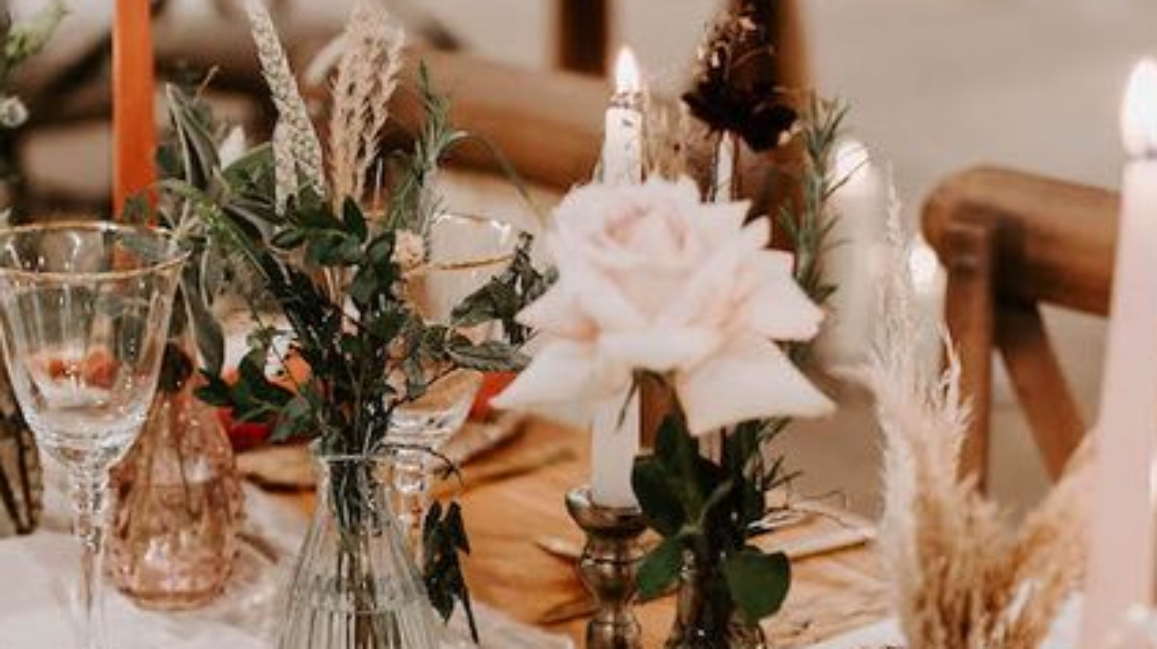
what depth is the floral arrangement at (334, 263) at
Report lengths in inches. 58.9 in.
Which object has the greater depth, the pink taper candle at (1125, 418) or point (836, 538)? Point (836, 538).
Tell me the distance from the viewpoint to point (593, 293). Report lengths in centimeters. 136.3 cm.
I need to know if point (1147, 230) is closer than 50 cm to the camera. No.
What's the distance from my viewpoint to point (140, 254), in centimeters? 164.7 cm.
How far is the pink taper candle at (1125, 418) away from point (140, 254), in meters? 0.545 m.
